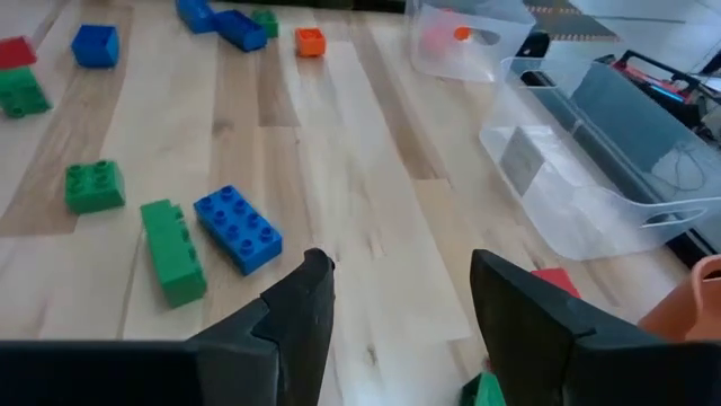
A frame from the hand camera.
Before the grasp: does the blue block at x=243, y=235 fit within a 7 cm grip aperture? Yes
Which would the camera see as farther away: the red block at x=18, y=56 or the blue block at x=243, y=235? red block
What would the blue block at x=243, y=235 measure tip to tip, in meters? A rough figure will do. 0.07
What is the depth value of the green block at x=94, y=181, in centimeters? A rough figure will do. 26
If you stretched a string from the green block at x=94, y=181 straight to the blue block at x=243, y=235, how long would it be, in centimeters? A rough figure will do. 12
